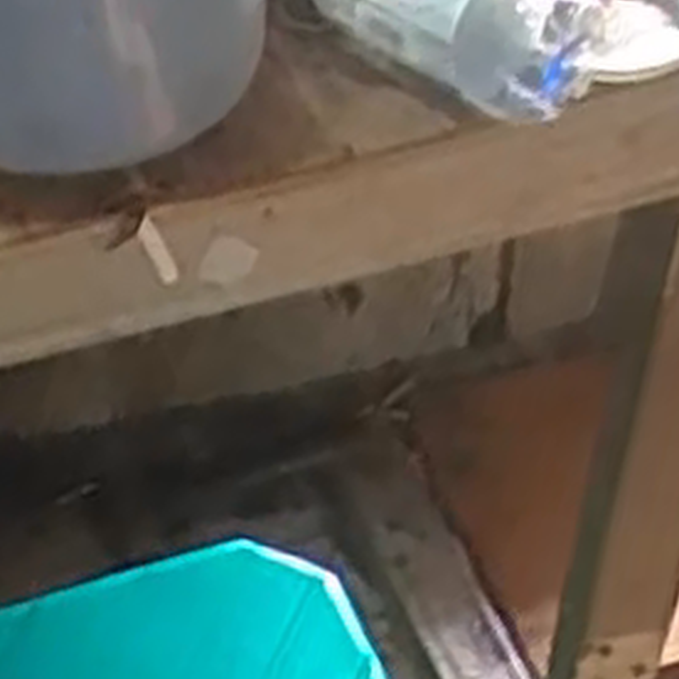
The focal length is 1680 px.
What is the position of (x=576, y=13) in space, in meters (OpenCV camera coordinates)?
(0.095, -0.130, 0.666)

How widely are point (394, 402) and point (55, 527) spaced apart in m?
0.335

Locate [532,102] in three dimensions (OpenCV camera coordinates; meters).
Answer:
(0.079, -0.097, 0.686)

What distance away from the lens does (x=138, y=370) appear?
1.529m

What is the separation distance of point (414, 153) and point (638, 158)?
126 mm

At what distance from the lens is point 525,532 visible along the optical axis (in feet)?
4.973

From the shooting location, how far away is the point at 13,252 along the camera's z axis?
65.9 centimetres

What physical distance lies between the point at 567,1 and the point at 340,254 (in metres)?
0.148

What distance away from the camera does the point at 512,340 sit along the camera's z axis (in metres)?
1.578

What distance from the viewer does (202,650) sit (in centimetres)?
94.6

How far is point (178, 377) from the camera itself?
1.538 meters

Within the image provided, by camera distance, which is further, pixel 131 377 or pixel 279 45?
pixel 131 377

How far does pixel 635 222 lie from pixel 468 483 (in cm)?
28.7

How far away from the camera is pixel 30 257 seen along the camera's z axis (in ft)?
2.179

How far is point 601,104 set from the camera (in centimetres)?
73.5

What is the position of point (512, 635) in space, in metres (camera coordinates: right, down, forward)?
(0.144, 0.246, 1.405)

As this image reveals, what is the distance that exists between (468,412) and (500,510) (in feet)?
0.348

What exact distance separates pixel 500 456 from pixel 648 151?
0.805 meters

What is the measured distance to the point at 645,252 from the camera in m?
1.497
